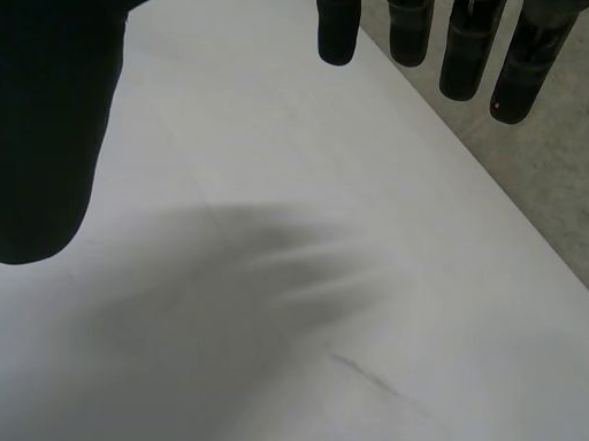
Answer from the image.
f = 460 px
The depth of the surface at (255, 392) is 17.9cm.
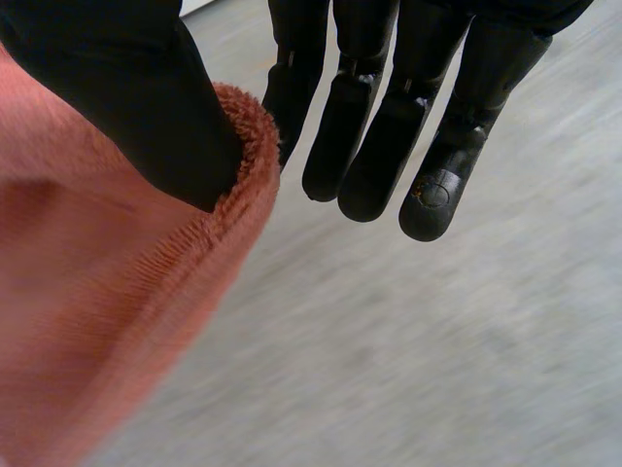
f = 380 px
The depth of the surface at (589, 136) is 65.7cm.
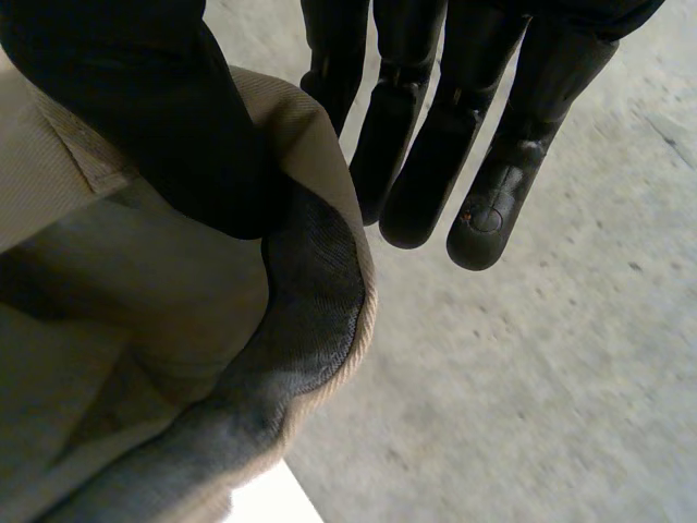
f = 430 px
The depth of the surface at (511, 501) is 45.4cm.
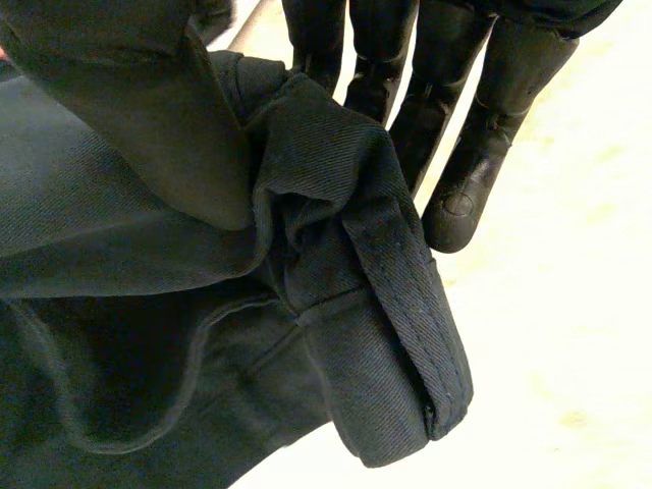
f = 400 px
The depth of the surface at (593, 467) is 56.6cm.
